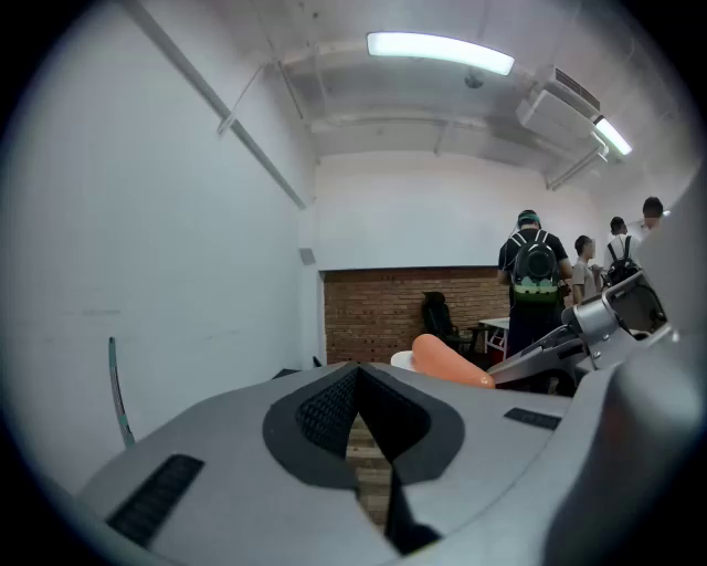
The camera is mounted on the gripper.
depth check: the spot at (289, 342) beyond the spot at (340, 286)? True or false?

false

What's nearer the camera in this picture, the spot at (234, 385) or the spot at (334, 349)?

spot at (234, 385)

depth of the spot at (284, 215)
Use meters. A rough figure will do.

1.4

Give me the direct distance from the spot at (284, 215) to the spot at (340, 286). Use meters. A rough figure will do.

1.0

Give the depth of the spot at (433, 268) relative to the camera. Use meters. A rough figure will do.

1.9

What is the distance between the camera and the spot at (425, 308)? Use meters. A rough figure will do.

1.7

